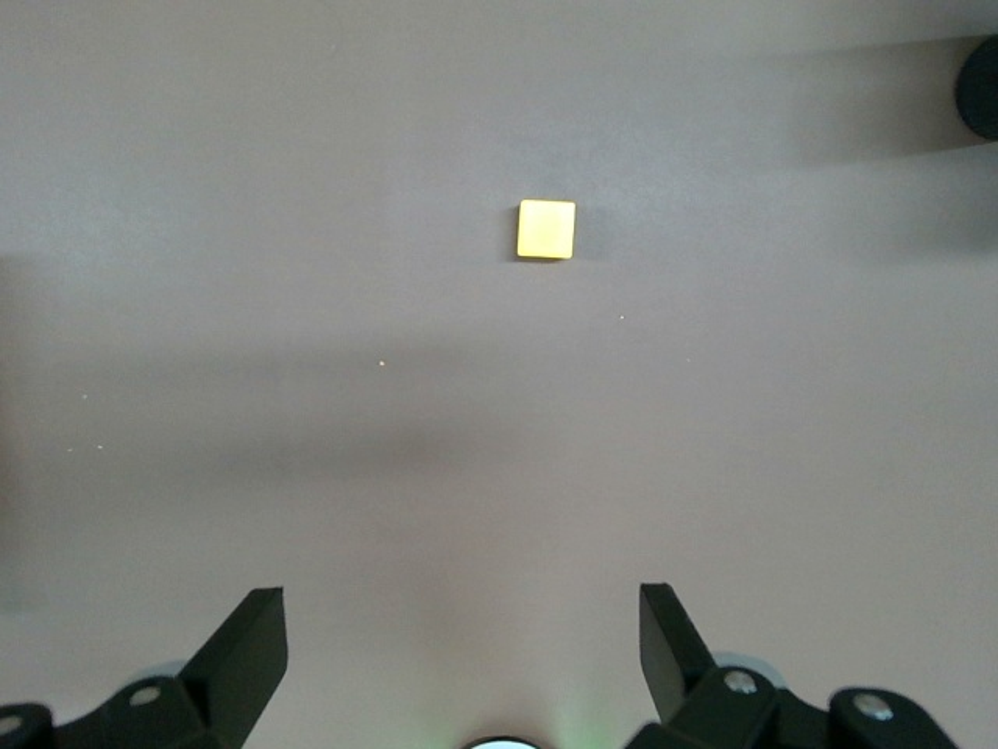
Using the gripper's own axes, the move from the fingertips to the yellow block is 0.054 m to the right, 0.143 m up and 0.401 m forward.
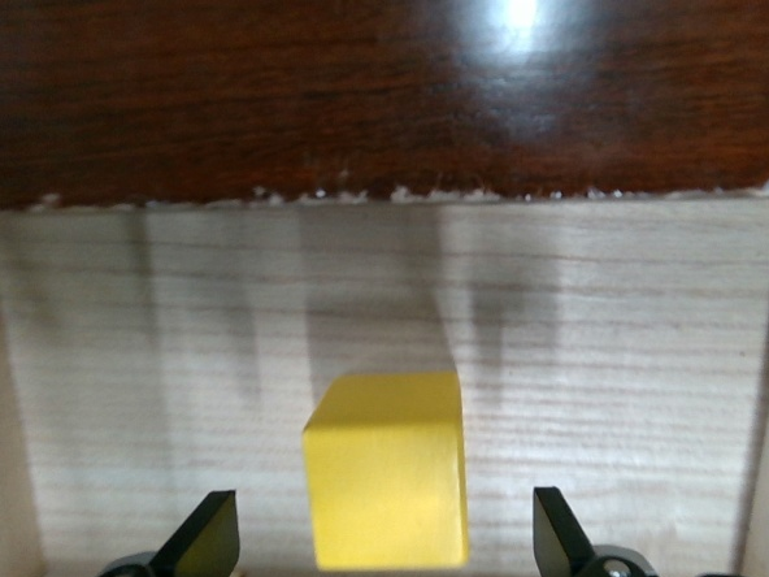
Using the gripper's own axes, the move from the fingertips to the yellow block is 0.000 m to the left, 0.024 m up and 0.010 m back.
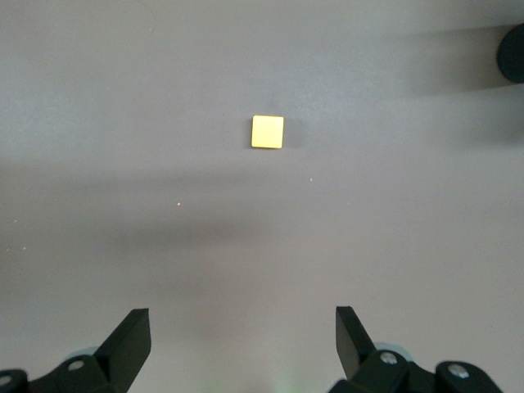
Using the gripper's own axes, the move from the fingertips to the yellow block is 0.021 m to the right, 0.132 m up and 0.366 m forward.
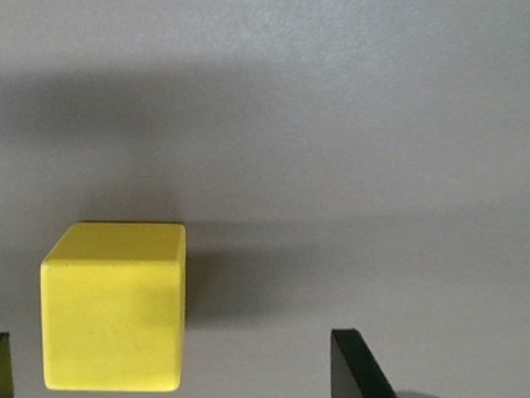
Using the gripper's own axes, the move from the fingertips to the yellow block is 0.023 m to the left, 0.010 m up and 0.030 m forward.
